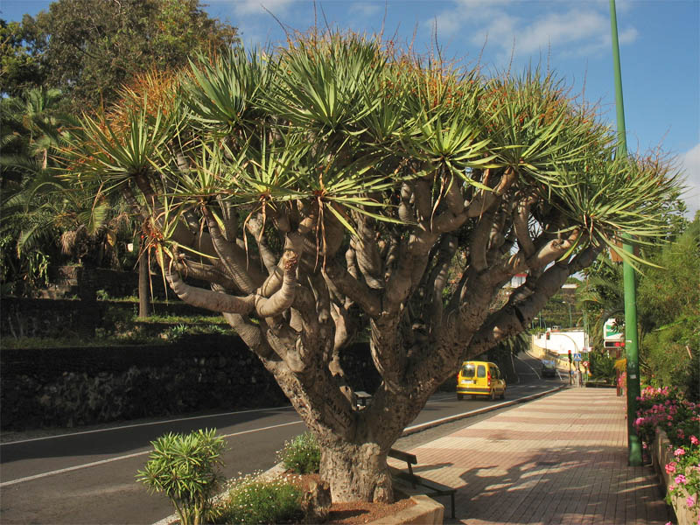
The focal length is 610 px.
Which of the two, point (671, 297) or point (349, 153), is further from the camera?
point (671, 297)

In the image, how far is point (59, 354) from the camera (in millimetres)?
15688

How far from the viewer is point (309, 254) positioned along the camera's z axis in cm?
644

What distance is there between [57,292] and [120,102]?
764 inches

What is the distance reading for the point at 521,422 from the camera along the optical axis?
62.1 ft

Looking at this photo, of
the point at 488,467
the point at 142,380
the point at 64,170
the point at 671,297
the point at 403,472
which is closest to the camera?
the point at 64,170

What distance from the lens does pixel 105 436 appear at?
1427 cm

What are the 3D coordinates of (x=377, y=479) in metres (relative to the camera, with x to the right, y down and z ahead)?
(0.32, 2.50, 7.04)

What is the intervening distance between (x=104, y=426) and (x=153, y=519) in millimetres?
9350

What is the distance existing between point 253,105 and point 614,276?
68.5 ft

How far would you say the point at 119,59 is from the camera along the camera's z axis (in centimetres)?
2409

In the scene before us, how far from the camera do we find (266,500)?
6.00 meters

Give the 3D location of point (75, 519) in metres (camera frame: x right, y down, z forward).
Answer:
(-3.40, 3.19, 7.57)

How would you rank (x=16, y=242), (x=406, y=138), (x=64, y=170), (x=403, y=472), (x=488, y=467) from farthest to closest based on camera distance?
(x=16, y=242), (x=488, y=467), (x=403, y=472), (x=64, y=170), (x=406, y=138)

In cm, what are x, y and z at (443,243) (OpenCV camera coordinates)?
(133, -27, 870)

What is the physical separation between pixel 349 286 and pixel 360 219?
75 cm

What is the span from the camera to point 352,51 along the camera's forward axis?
6.20m

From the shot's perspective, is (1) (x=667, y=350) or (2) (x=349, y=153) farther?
(1) (x=667, y=350)

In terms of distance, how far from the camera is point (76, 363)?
1609 cm

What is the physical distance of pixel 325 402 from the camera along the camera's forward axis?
271 inches

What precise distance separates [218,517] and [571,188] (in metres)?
4.84

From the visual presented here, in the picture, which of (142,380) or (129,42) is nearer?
(142,380)

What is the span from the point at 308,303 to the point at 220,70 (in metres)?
2.62
